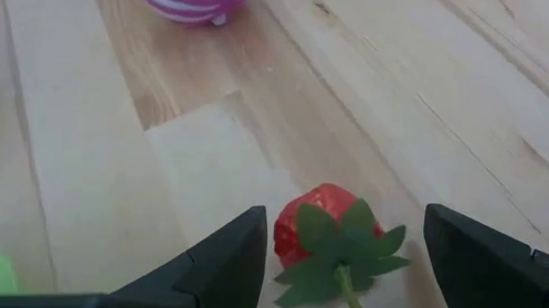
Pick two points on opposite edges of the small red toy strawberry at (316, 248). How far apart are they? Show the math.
True span ≈ 3.7 cm
Endpoints: (275, 235), (391, 272)
Apparent span = √((391 - 275)² + (272 - 235)²) = 122 px
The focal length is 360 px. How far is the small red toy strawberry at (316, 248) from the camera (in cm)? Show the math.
Distance = focal length × true span / apparent span = 360 × 3.7 / 122 = 10.9 cm
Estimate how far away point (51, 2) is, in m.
0.195
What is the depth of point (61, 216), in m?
0.133
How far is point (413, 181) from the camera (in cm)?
13.4
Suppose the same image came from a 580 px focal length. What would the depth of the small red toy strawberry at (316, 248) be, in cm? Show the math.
Distance = focal length × true span / apparent span = 580 × 3.7 / 122 = 17.6 cm
